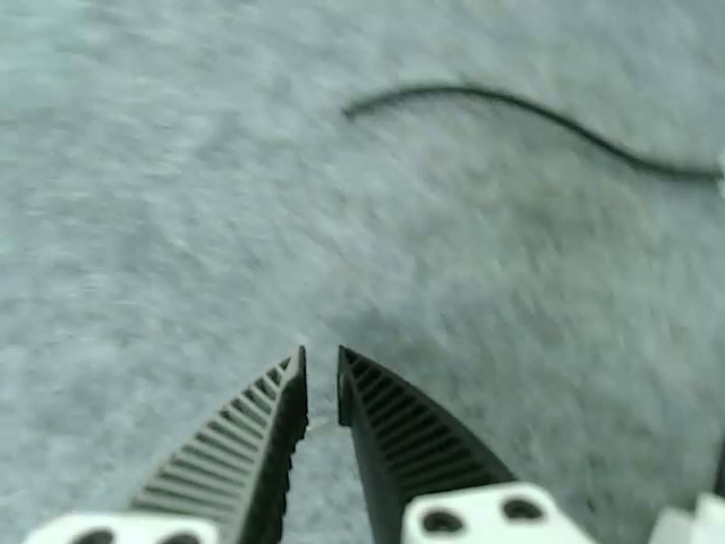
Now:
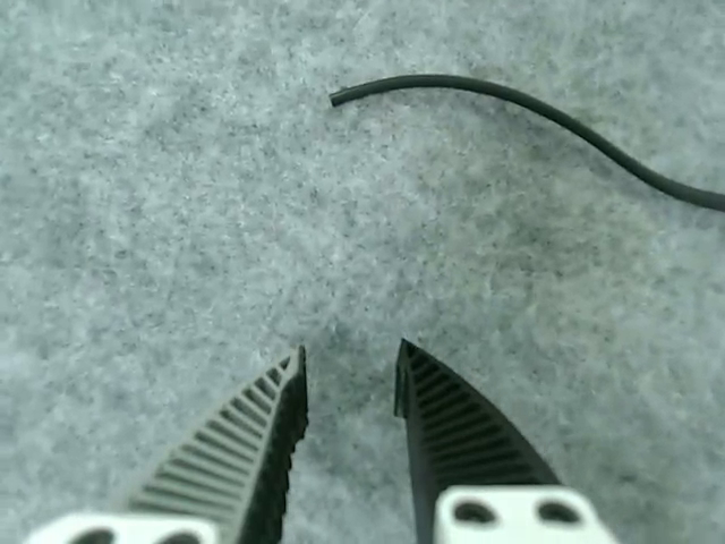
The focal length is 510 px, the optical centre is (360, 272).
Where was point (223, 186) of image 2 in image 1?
[262, 194]
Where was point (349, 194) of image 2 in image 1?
[369, 192]
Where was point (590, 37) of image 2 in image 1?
[565, 43]
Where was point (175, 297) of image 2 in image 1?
[230, 290]
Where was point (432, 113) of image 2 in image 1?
[434, 119]
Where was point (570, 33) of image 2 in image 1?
[547, 40]
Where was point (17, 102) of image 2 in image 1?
[90, 139]
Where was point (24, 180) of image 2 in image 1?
[99, 202]
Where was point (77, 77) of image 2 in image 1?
[138, 115]
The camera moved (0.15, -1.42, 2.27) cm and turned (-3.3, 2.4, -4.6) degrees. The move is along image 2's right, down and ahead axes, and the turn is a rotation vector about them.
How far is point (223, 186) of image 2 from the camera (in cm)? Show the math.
Same point in image 1: (262, 194)
Lens distortion: small
Corrected for the turn = (262, 194) rotated by (3.3, -2.4, 4.6) degrees = (246, 154)
Disparity in y = 154 - 186 = -32 px
Pixels from centre = 154 - 272 = -118 px
Depth = (focal length × move down - pixels from centre × move ahead) / disparity = (510 × (-1.42) - (-118) × 2.27) / (-32) = (-724.2 - (-267.86)) / (-32) = -456.34 / (-32) = 14.3 cm
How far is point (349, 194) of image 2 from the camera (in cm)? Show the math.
Same point in image 1: (369, 192)
Lens distortion: small
Corrected for the turn = (369, 192) rotated by (3.3, -2.4, 4.6) degrees = (355, 162)
Disparity in y = 162 - 194 = -32 px
Pixels from centre = 162 - 272 = -110 px
Depth = (focal length × move down - pixels from centre × move ahead) / disparity = (510 × (-1.42) - (-110) × 2.27) / (-32) = (-724.2 - (-249.7)) / (-32) = -474.5 / (-32) = 14.8 cm
